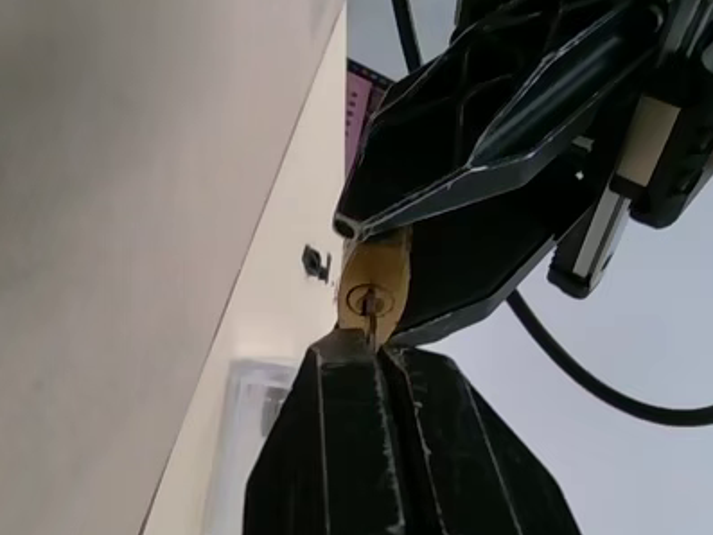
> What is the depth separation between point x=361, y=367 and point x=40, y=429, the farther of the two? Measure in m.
0.124
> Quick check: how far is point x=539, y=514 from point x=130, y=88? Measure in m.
0.206
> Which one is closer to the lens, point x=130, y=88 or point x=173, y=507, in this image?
point x=130, y=88
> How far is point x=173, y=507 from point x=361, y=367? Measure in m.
0.299
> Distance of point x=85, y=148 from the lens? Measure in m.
0.208
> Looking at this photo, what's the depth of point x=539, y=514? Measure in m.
0.063
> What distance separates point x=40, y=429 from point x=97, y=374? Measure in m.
0.035
